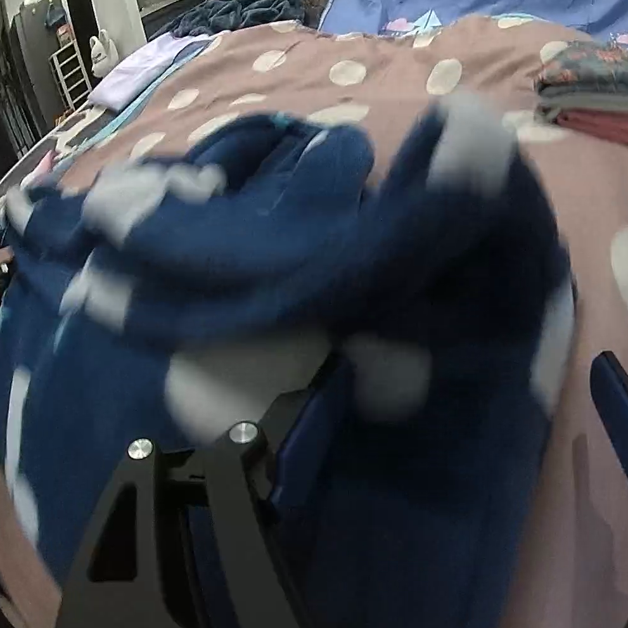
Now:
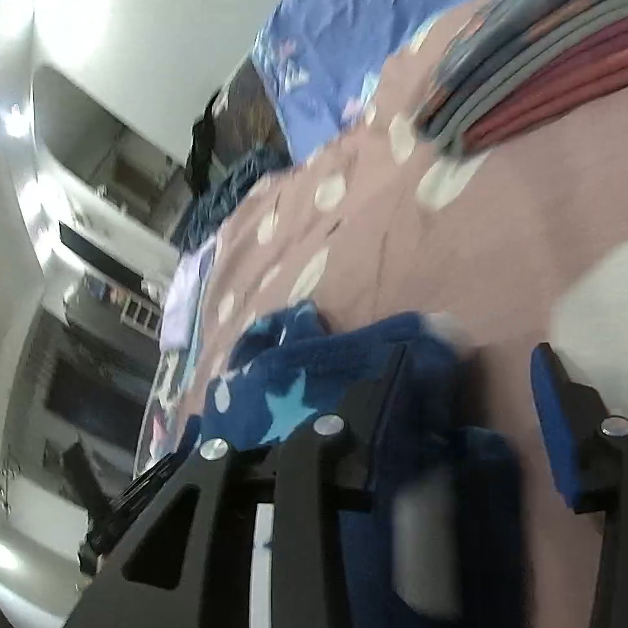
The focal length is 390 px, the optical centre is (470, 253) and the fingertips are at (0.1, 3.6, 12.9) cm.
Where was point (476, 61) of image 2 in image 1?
[611, 78]
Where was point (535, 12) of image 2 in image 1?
out of view
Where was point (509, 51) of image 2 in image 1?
out of view
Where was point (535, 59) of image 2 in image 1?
out of view
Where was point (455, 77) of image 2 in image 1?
[591, 76]
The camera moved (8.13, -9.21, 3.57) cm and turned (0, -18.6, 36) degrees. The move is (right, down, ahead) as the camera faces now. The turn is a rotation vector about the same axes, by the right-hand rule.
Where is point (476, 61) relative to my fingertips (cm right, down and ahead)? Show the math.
In image 1: (611, 78)
Lens distortion: significant, but it mostly cancels in the depth
Corrected for the turn = (611, 78) rotated by (0, 18.6, -36) degrees = (608, -42)
Shift in x = 608 - 476 = 132 px
Pixels from centre = 608 - 470 = 138 px
Depth = (focal length · move right - pixels from centre · move ahead) / shift = (390 · 8.13 - 138 · 3.57) / 132 = (3170.7 - 492.66) / 132 = 2678.04 / 132 = 20.3 cm
Right of the camera ≈ 0.3 cm
Down from the camera ≈ -10.9 cm
Offset = (right, down, depth) - fingertips = (0.3, -10.9, 20.3) - (0.1, 3.6, 12.9) = (0.2, -14.5, 7.4) cm
Between the fingers? no
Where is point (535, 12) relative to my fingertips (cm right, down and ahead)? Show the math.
In image 1: out of view, so can't triangulate
Depth by eye ≈ 17.5 cm
Right of the camera ≈ 3.4 cm
Down from the camera ≈ -12.7 cm
Offset = (right, down, depth) - fingertips = (3.4, -12.7, 17.5) - (0.1, 3.6, 12.9) = (3.3, -16.3, 4.6) cm
Between the fingers? no
